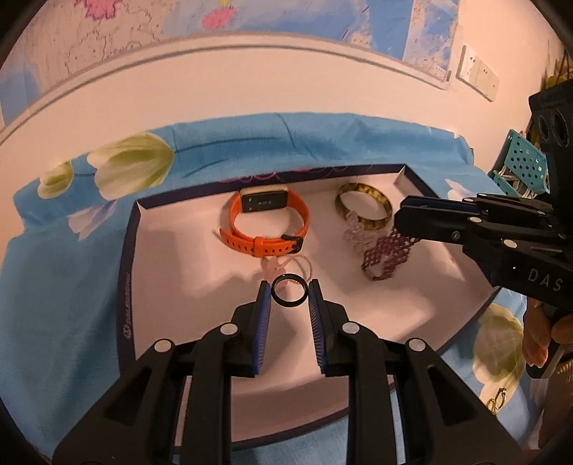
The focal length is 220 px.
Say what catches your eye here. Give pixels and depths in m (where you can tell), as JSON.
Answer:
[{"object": "pale bead bracelet", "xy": [355, 234]}, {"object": "teal perforated basket", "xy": [519, 161]}, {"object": "thin pink ring", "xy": [303, 268]}, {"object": "black ring", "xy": [289, 292]}, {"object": "tortoiseshell bangle", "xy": [364, 209]}, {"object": "orange watch", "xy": [267, 224], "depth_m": 0.187}]

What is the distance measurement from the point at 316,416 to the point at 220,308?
3.74 inches

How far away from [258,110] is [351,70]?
0.146 m

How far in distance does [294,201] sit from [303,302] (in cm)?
8.7

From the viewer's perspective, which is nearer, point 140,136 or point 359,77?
point 140,136

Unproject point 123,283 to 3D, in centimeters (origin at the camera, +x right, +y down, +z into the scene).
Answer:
(-10.8, 3.4, 11.2)

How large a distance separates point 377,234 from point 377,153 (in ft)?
0.663

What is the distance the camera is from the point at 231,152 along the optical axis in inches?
10.07

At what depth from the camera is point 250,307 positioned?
0.320ft

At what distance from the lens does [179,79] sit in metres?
0.185

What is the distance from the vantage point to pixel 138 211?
156mm

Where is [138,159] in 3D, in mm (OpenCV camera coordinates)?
(-183, -88, 215)

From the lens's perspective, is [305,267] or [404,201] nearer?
[404,201]

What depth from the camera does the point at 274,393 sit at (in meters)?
0.104

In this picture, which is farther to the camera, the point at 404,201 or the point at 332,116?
the point at 332,116

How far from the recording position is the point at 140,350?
0.315 ft

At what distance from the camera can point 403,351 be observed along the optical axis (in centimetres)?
6.6

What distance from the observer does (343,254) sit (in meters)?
0.175
